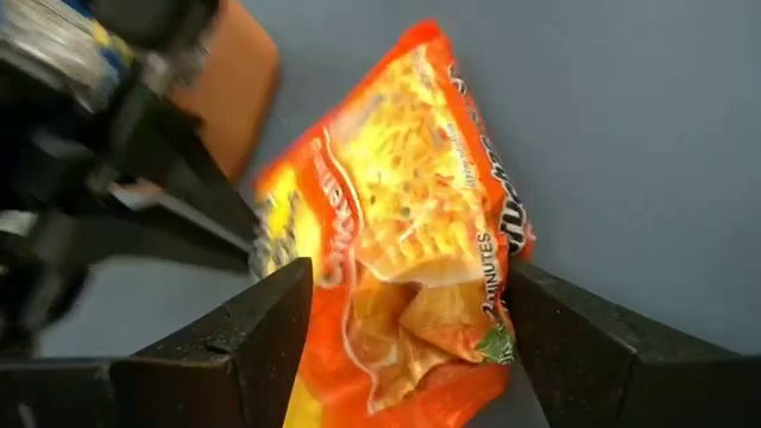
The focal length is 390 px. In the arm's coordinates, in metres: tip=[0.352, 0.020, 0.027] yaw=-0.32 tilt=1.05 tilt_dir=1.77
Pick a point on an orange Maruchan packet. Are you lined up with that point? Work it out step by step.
Orange Maruchan packet: at (389, 202)
Going straight down, the gripper lands at: (415, 278)
Offset right in the image ≈ -0.005 m
Offset up in the image ≈ 0.025 m
Image right, in the arm's axes = (cos(yaw), sin(yaw)) = (cos(-0.32), sin(-0.32)) = (0.949, -0.315)
Image up, in the arm's axes = (-sin(yaw), cos(yaw)) = (0.315, 0.949)
Move = offset right * image right + offset up * image up = -0.005 * (0.949, -0.315) + 0.025 * (0.315, 0.949) = (0.003, 0.025) m
New position = tip + move = (0.352, 0.020) + (0.003, 0.025) = (0.355, 0.045) m
Length of the move = sqrt(0.003^2 + 0.025^2) = 0.025 m
Lined up (within 0.02 m)? 0.025 >= 0.02, so no
